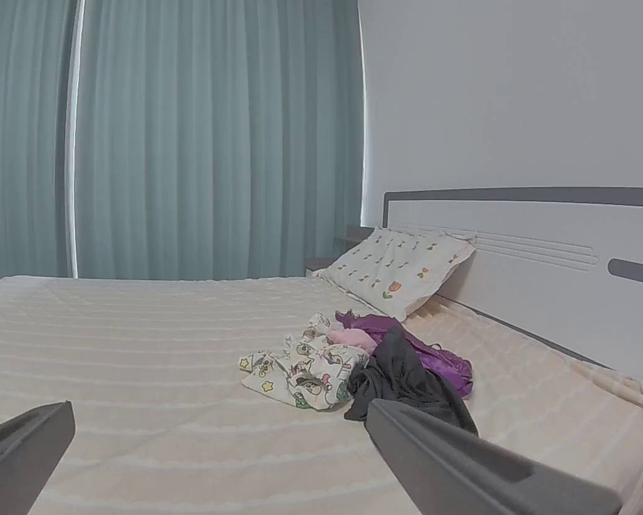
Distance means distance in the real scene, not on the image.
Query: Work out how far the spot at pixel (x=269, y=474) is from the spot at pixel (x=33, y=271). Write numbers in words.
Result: one hundred ninety-three centimetres
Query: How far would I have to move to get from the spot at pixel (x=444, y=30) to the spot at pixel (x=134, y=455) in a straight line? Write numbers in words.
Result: one hundred seventy-four centimetres
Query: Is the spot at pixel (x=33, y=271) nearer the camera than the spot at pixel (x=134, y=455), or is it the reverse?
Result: the spot at pixel (x=134, y=455)
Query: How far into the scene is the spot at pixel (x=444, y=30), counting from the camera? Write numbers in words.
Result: one hundred twenty-four centimetres
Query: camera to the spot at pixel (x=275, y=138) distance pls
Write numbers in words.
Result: one hundred eighty-four centimetres
